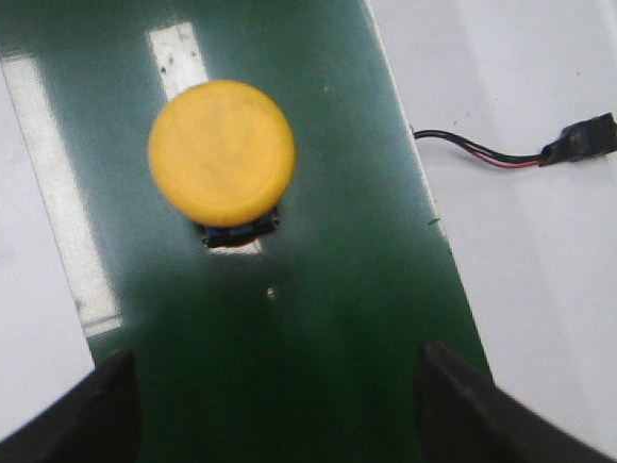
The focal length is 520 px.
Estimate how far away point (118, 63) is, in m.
0.208
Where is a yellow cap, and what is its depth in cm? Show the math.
Position in the image: (220, 150)
Edge pixels: (172, 102), (274, 204)
Size in the image = √((274 − 172)² + (204 − 102)²) = 144 px
Physical size ≈ 3.9 cm
Distance from the camera = focal length × physical size ÷ size in the image = 520 × 3.9 ÷ 144 = 14.1 cm
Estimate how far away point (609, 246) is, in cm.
28.9
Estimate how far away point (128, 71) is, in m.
0.208
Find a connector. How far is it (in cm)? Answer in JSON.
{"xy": [588, 137], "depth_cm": 27.8}
